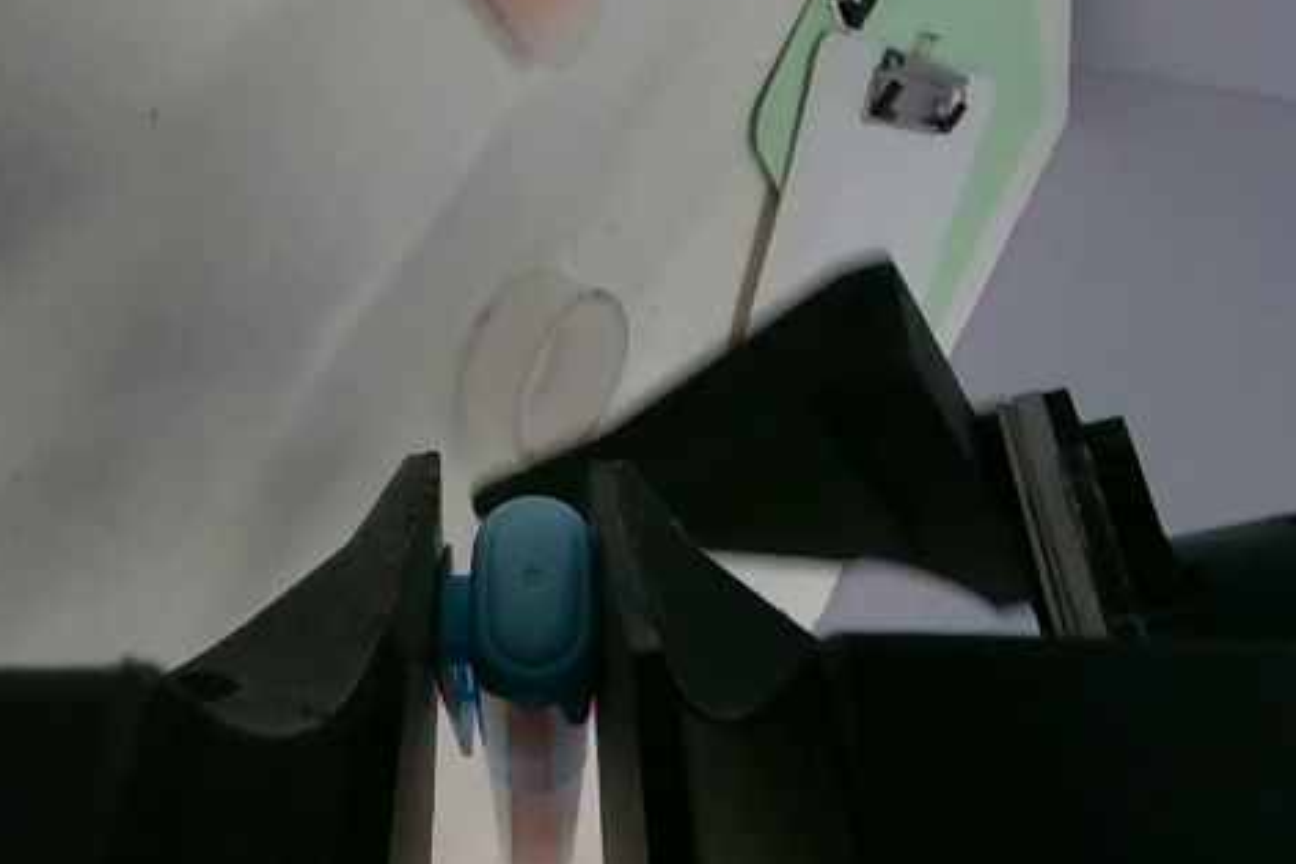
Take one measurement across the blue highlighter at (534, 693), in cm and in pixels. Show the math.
True span ≈ 1.7 cm
Edges: (441, 693), (592, 693)
Apparent span = 592 - 441 = 151 px
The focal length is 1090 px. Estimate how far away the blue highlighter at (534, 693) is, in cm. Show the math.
Depth = focal length · true span / apparent span = 1090 · 1.7 / 151 = 12.3 cm
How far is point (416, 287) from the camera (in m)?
0.25
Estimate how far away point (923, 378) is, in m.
0.17
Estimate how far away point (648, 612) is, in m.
0.09
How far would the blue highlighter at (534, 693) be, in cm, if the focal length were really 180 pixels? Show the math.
Depth = focal length · true span / apparent span = 180 · 1.7 / 151 = 2.0 cm
